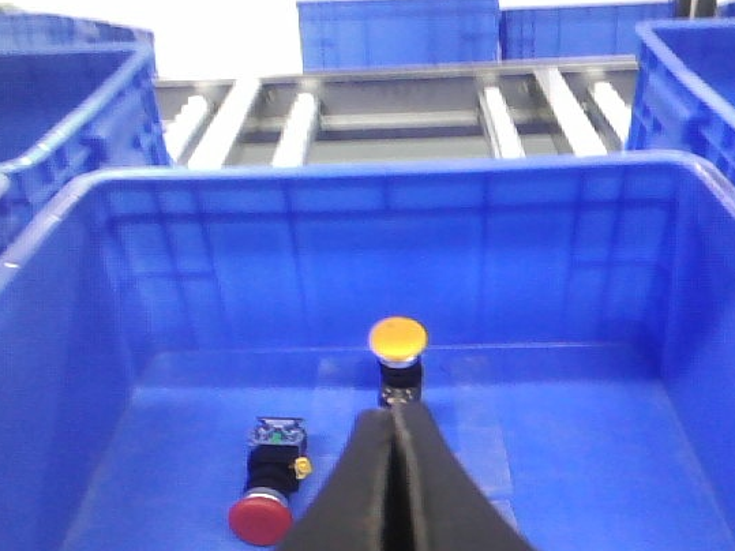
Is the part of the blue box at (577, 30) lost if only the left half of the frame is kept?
Yes.
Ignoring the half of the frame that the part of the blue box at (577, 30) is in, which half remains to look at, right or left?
Left.
